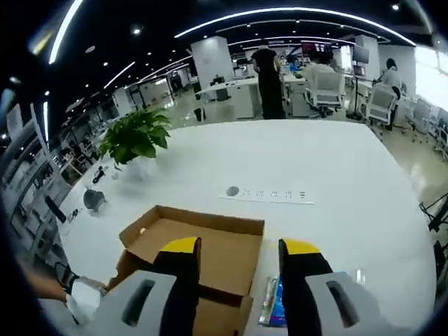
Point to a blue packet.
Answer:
(276, 309)

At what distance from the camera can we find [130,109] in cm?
562.2

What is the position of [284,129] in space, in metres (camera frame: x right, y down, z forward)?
(0.309, -0.200, 0.732)

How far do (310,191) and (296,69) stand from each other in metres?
5.42

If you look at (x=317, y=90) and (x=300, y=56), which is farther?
(x=300, y=56)

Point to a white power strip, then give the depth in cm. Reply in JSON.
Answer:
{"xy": [272, 194], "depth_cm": 43.0}

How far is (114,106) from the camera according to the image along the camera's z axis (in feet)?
16.79

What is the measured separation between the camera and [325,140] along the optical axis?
0.57 m

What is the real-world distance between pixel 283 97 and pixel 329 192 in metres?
2.65

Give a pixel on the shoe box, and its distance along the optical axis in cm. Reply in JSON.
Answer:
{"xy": [227, 256], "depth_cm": 25.9}

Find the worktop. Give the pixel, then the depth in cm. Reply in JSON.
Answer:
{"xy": [319, 174], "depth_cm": 43.4}

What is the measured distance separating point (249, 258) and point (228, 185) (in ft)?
0.92

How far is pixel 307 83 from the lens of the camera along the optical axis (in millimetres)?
2146

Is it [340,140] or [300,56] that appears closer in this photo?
[340,140]

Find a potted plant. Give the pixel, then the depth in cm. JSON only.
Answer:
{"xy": [135, 136], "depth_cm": 53.9}

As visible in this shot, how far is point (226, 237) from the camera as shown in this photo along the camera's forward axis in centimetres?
31.6

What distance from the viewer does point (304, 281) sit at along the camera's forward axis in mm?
49

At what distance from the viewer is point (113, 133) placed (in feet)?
1.66

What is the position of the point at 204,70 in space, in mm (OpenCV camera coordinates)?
(-774, -3522, 4737)

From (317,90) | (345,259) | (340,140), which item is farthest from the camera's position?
(317,90)

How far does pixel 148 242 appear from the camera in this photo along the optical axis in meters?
0.30

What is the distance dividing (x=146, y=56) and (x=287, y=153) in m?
5.72
